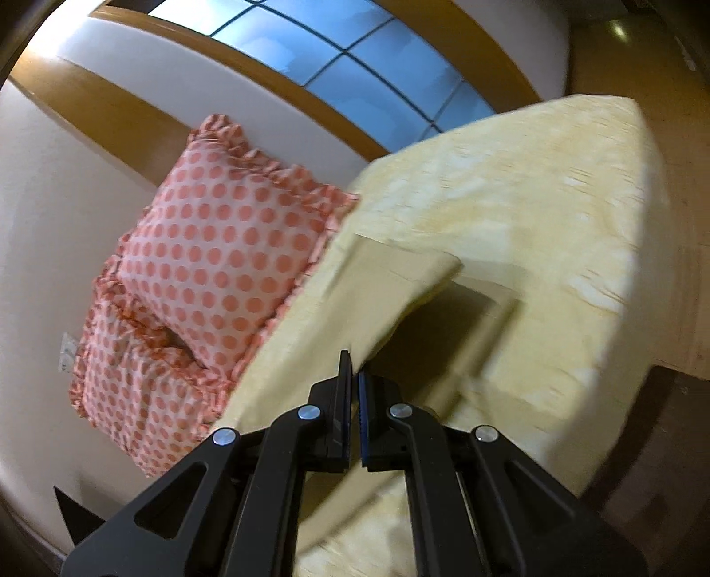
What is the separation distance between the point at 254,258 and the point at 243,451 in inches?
14.67

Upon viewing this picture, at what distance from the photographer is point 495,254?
0.135 metres

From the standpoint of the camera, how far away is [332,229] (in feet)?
1.322

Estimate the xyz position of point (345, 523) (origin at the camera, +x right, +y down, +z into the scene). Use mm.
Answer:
(-4, 122, 107)

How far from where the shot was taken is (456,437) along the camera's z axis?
0.072 metres

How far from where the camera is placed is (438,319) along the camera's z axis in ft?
0.467

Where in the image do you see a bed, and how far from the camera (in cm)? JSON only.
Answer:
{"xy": [532, 213], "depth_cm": 12.3}

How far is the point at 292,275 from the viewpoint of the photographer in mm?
420

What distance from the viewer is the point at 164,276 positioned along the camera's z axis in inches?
16.06

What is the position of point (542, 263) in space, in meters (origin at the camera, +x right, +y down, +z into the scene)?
(0.087, -0.013, 0.105)

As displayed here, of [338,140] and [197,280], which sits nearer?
[197,280]

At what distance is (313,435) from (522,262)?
11.9 cm

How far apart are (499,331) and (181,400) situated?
0.599m

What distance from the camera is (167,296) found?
1.367 ft

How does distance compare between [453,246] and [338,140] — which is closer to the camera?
[453,246]

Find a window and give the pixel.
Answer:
(355, 58)

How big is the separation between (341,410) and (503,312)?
0.267 ft

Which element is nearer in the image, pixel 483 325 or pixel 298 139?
pixel 483 325

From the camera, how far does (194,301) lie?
414 millimetres
